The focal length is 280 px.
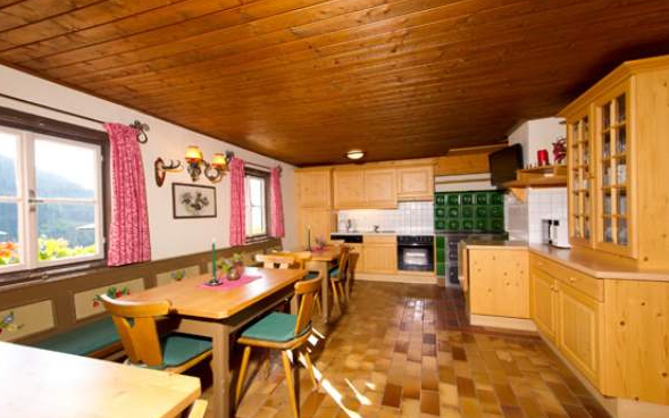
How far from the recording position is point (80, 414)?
28.5 inches

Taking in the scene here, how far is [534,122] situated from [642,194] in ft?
5.62

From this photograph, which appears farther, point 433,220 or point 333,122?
point 433,220

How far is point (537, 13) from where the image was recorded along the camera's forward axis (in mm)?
1527

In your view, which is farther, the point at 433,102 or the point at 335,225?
the point at 335,225

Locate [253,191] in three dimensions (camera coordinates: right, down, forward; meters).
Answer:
(-1.39, -0.30, 4.81)

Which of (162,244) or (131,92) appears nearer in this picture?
(131,92)

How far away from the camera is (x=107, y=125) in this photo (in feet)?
7.98

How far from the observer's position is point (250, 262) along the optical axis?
4059 mm

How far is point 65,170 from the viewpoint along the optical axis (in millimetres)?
2268

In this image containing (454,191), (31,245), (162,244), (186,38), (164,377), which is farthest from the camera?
(454,191)

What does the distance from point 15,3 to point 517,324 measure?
14.8ft

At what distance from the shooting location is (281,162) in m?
5.49

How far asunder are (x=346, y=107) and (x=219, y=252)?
7.77 feet

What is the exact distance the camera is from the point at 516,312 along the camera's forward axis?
9.84 ft

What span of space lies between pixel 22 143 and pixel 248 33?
6.14 ft

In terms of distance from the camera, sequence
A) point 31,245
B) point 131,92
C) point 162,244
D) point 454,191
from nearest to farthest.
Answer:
point 31,245
point 131,92
point 162,244
point 454,191

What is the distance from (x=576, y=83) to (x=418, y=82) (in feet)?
4.41

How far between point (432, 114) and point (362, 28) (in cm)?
168

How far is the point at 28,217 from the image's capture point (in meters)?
2.00

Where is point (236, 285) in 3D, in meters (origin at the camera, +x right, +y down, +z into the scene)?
(-0.74, 0.58, 2.09)

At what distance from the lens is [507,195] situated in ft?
15.2

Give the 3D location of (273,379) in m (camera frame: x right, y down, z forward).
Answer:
(-0.48, 1.34, 2.16)
